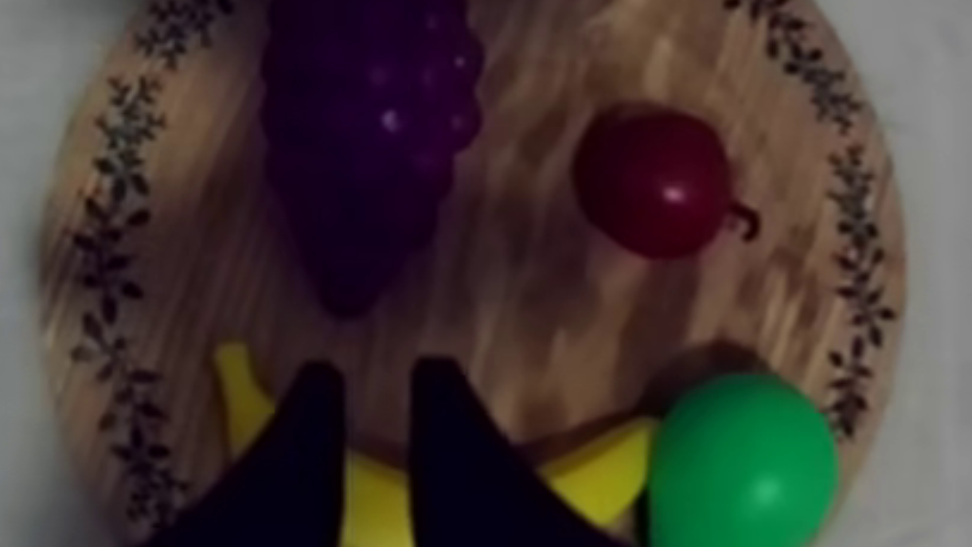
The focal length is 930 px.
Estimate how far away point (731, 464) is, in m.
0.27
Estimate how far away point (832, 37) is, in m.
0.34
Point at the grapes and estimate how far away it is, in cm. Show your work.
Location: (371, 108)
Edges: (263, 93), (476, 93)
Size in pixels = 476 - 263 = 213 px
Real size ~ 6.3 cm
Distance from the camera = focal length * real size / size in pixels = 930 * 6.3 / 213 = 27.5 cm
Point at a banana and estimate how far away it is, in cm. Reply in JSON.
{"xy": [603, 474], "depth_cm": 29.0}
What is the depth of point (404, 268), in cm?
31.0
